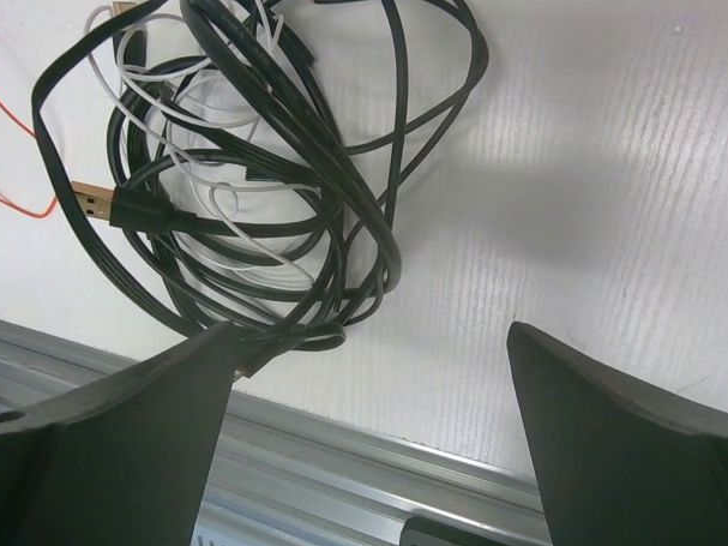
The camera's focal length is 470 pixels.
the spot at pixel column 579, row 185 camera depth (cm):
19.1
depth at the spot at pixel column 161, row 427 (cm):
10.0
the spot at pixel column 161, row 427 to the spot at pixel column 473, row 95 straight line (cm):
17.0
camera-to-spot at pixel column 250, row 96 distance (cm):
12.3
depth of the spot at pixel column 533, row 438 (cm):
12.7
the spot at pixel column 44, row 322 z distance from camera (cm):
35.6
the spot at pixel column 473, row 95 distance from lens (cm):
19.7
